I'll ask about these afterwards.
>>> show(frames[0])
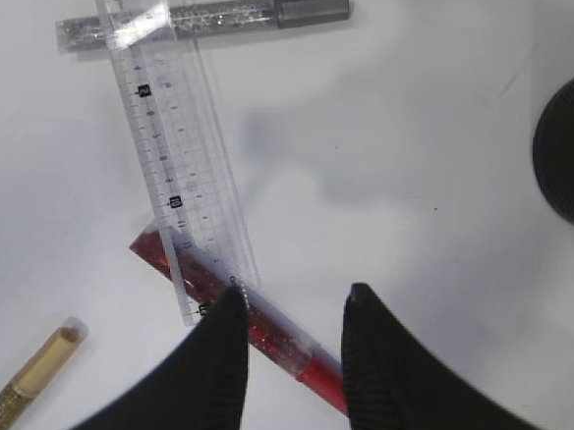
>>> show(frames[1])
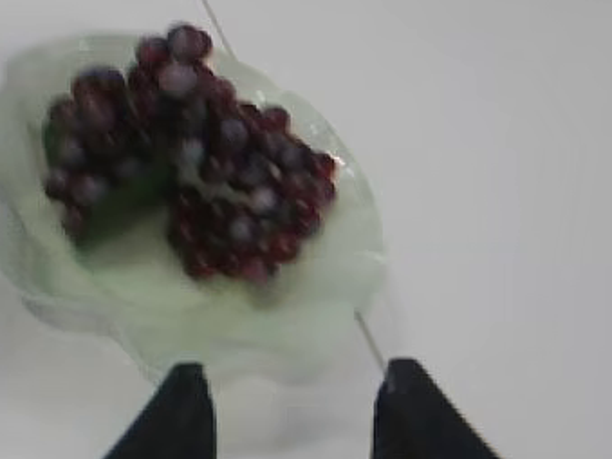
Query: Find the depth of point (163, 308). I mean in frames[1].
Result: 45 cm
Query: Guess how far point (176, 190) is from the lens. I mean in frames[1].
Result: 46 cm
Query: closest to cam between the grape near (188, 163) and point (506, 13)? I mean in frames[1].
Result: the grape near (188, 163)
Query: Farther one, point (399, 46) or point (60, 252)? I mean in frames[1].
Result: point (399, 46)
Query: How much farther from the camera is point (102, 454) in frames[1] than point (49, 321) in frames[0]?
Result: 15 cm
